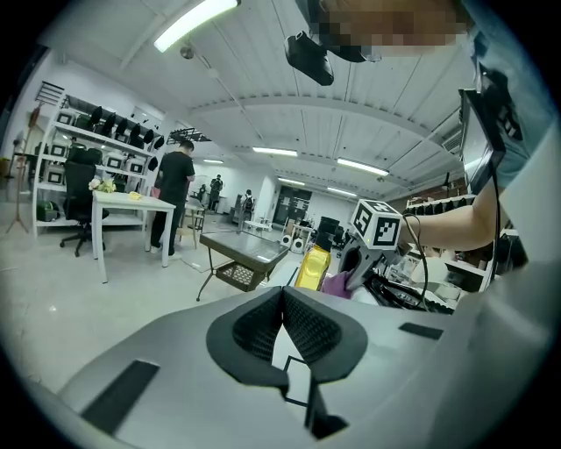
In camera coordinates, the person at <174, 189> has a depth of 136.2 centimeters.
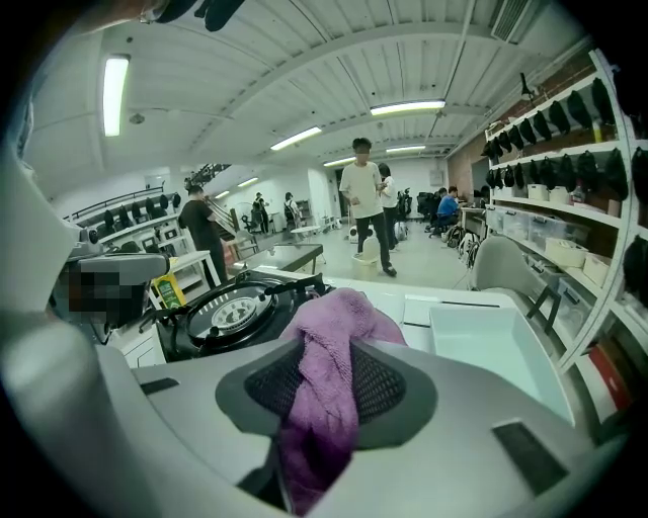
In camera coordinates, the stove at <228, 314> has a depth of 19.7 centimeters.
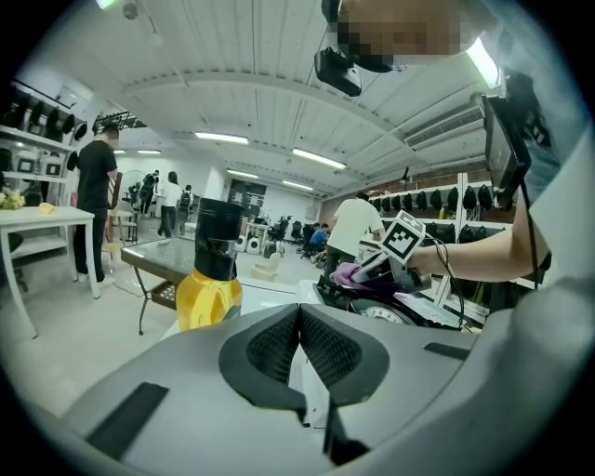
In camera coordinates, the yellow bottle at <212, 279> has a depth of 9.3 centimeters.
